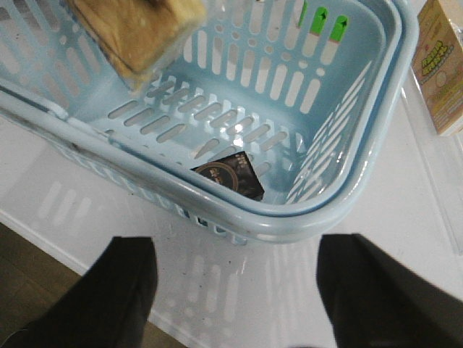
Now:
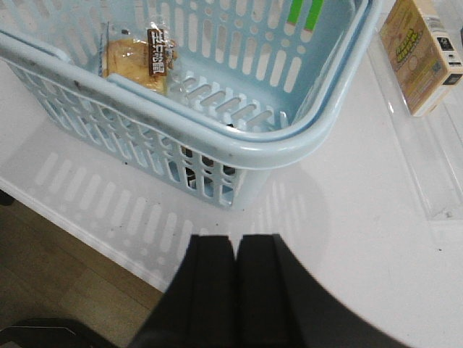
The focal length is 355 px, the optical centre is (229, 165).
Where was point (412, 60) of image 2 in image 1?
[440, 76]
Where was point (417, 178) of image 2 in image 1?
[443, 206]
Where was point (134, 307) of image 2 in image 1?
hidden
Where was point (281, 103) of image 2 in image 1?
[296, 123]
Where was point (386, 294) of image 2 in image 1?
hidden
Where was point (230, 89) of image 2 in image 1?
[242, 108]
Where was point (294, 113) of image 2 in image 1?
[311, 136]
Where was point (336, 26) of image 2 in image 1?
[361, 53]
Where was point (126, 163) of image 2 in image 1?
[132, 194]
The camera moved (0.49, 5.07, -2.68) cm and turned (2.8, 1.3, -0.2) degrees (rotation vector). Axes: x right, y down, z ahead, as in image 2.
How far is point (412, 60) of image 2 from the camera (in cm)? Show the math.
Same point in image 1: (440, 76)
Lens distortion: small
With the camera's turn undone = (440, 76) rotated by (-2.8, -1.3, 0.2) degrees = (427, 96)
Shift in y = 96 - 60 = 36 px
Pixels from centre = 96 - 165 = -69 px
Depth = (focal length * move down - pixels from centre * move ahead) / shift = (355 * 5.07 - (-69) * (-2.68)) / 36 = (1799.85 - 184.92) / 36 = 1614.93 / 36 = 44.9 cm
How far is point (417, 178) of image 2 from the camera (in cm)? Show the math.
Same point in image 1: (443, 206)
Lens distortion: small
With the camera's turn undone = (443, 206) rotated by (-2.8, -1.3, 0.2) degrees = (433, 224)
Shift in y = 224 - 178 = 46 px
Pixels from centre = 224 - 165 = 59 px
Depth = (focal length * move down - pixels from centre * move ahead) / shift = (355 * 5.07 - 59 * (-2.68)) / 46 = (1799.85 - (-158.12)) / 46 = 1957.97 / 46 = 42.6 cm
